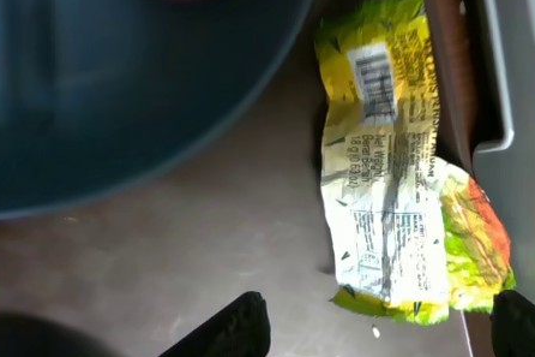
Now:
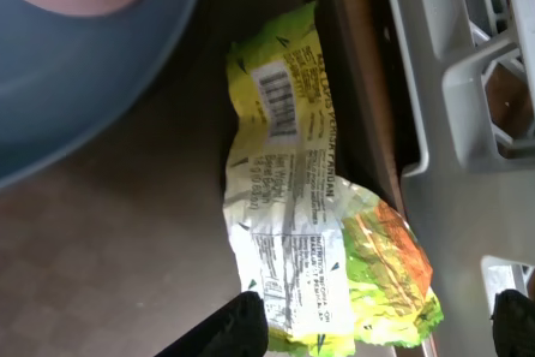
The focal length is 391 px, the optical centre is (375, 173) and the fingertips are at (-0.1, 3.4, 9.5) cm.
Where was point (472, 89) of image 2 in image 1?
out of view
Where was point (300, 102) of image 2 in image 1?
[400, 85]
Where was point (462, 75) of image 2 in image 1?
out of view
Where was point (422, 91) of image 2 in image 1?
[513, 74]
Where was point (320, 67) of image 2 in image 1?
[427, 52]
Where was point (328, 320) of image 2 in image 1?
[426, 289]
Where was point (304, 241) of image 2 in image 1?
[407, 218]
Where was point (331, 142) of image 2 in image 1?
[434, 125]
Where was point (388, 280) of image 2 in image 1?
[478, 253]
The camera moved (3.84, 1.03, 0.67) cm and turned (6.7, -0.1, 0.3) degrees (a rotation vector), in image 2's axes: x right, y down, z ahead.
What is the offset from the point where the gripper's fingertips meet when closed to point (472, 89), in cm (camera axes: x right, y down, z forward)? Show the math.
Match in image 1: out of view, so can't triangulate
Depth: about 14.2 cm
Right of the camera = (x - centre x) * depth / focal length = (472 - 375) * 14.2 / 391 = 3.5 cm
Down from the camera = (y - centre y) * depth / focal length = (89 - 173) * 14.2 / 391 = -3.1 cm
From the fingertips = (right, down, depth) - fingertips = (3.5, -3.1, 14.2) - (-0.1, 3.4, 9.5) = (3.6, -6.5, 4.7) cm
If I closed now, would that point be between the fingertips? no
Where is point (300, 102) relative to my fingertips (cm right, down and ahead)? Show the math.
Match in image 1: (400, 85)
Lens distortion: small
Without the rotation = (400, 85) rotated by (-6.7, 0.1, -0.3) degrees = (400, 132)
Parallax in x = 400 - 300 = 100 px
Pixels from centre = 400 - 375 = 25 px
Depth = (focal length * move right - pixels from centre * move ahead) / parallax = (391 * 3.84 - 25 * 0.67) / 100 = (1501.44 - 16.75) / 100 = 1484.69 / 100 = 14.8 cm
Right of the camera = (x - centre x) * depth / focal length = (300 - 375) * 14.8 / 391 = -2.8 cm
Down from the camera = (y - centre y) * depth / focal length = (102 - 173) * 14.8 / 391 = -2.7 cm
From the fingertips = (right, down, depth) - fingertips = (-2.8, -2.7, 14.8) - (-0.1, 3.4, 9.5) = (-2.7, -6.1, 5.3) cm
If I closed now, would that point be between the fingertips? no
